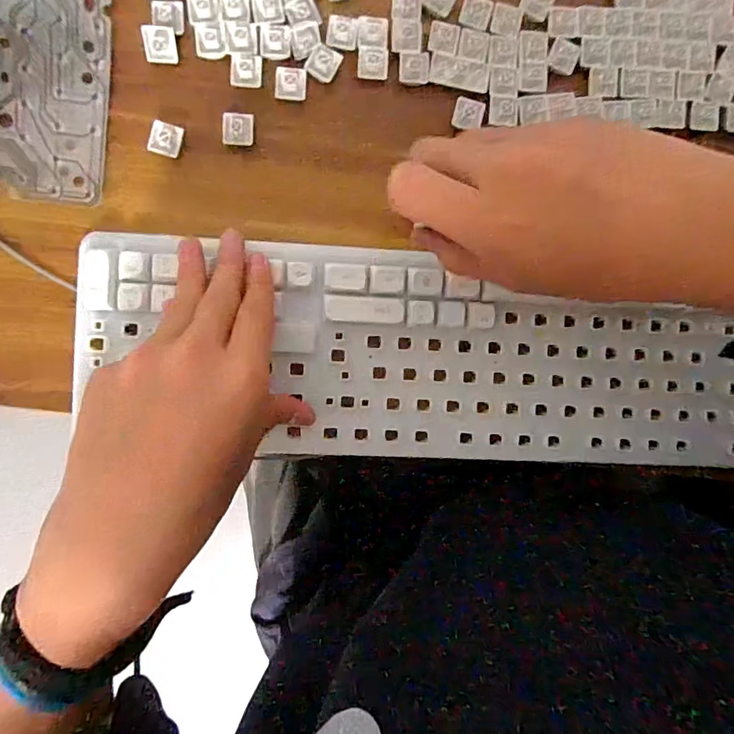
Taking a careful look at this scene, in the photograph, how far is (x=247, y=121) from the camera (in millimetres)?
275

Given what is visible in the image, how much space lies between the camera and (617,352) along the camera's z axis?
309 millimetres

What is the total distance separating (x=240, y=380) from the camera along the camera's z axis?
21.2 cm

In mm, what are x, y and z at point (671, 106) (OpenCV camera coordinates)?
(193, -166, 304)

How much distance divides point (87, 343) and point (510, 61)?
30.9 cm

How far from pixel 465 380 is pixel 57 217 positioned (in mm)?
267

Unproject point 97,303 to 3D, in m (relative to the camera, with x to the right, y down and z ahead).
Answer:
(-0.158, -0.038, 0.270)

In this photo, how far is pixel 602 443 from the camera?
1.029 ft

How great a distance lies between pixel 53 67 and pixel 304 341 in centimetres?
21.3

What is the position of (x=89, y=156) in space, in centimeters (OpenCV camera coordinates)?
(-16.5, -12.5, 27.2)

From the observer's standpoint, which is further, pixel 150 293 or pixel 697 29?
pixel 697 29

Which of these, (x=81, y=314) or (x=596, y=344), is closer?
(x=81, y=314)

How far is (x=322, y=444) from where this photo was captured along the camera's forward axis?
292mm

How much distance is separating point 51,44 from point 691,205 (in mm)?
342

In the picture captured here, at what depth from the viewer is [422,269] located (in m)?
0.291

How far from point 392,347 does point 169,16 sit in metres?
0.233

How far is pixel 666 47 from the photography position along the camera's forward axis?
300 millimetres

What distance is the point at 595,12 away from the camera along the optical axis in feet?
0.955

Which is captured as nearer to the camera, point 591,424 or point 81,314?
point 81,314

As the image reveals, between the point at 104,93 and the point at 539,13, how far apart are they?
0.267m

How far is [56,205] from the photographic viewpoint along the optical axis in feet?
0.890
